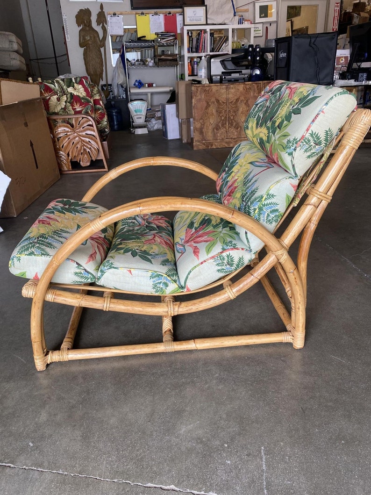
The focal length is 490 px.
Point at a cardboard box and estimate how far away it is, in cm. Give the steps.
Position in the image: (183, 99)
Endpoints: (182, 81), (184, 118)
Apparent span = √((184 - 182)² + (118 - 81)²) = 37 px
Physical span ≈ 36.3 cm
Distance from the camera = focal length × physical span / apparent span = 490 × 36.3 / 37 = 480.7 cm
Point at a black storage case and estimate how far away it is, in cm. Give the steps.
Position in the image: (306, 58)
Endpoints: (274, 61), (336, 54)
Apparent span = √((336 - 274)² + (61 - 54)²) = 62 px
Physical span ≈ 49.8 cm
Distance from the camera = focal length × physical span / apparent span = 490 × 49.8 / 62 = 393.6 cm
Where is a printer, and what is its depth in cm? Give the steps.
Position in the image: (228, 68)
Endpoints: (207, 69), (249, 67)
Apparent span = √((249 - 207)² + (69 - 67)²) = 42 px
Physical span ≈ 38.7 cm
Distance from the camera = focal length × physical span / apparent span = 490 × 38.7 / 42 = 451.5 cm
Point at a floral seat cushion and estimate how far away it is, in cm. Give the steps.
Position in the image: (56, 236)
Endpoints: (10, 268), (111, 225)
Apparent span = √((111 - 10)² + (268 - 225)²) = 110 px
Physical span ≈ 41.8 cm
Distance from the camera = focal length × physical span / apparent span = 490 × 41.8 / 110 = 186.2 cm
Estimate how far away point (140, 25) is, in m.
6.127
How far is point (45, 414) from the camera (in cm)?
170.0
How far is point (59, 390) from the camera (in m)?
1.770
